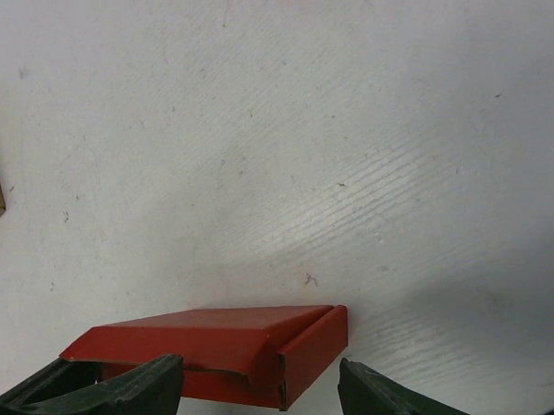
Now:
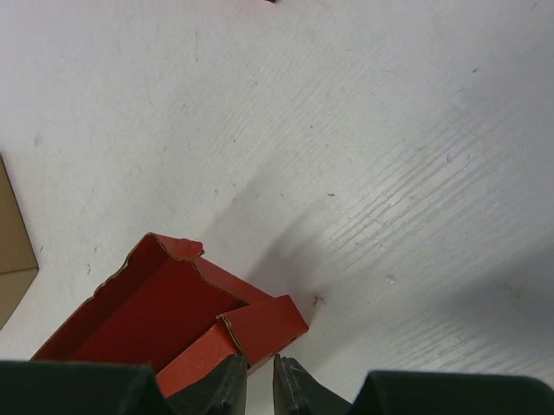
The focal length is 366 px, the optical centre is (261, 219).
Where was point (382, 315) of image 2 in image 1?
[369, 302]
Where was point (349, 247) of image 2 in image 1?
[349, 235]
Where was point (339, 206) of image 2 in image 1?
[347, 196]
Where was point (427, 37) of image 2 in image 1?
[461, 55]
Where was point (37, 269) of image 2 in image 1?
[4, 209]
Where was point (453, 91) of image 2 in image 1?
[474, 110]
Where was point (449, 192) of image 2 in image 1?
[453, 201]
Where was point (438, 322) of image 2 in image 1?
[420, 314]
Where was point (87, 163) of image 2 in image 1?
[81, 108]
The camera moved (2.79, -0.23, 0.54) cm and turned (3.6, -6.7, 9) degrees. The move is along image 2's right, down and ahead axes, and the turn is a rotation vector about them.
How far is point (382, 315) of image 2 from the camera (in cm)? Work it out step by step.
In image 1: (369, 302)
Lens distortion: small
With the camera's turn undone = (369, 302) rotated by (-3.6, 6.7, -9) degrees = (434, 308)
Disparity in x = 434 - 382 = 52 px
Pixels from centre = 434 - 261 = 173 px
Depth = (focal length × move right - pixels from centre × move ahead) / disparity = (366 × 2.79 - 173 × 0.54) / 52 = (1021.14 - 93.42) / 52 = 927.72 / 52 = 17.8 cm
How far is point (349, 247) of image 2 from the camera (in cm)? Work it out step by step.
In image 1: (349, 235)
Lens distortion: small
With the camera's turn undone = (349, 235) rotated by (-3.6, 6.7, -9) degrees = (399, 241)
Disparity in x = 399 - 349 = 50 px
Pixels from centre = 399 - 261 = 138 px
Depth = (focal length × move right - pixels from centre × move ahead) / disparity = (366 × 2.79 - 138 × 0.54) / 50 = (1021.14 - 74.52) / 50 = 946.62 / 50 = 18.9 cm
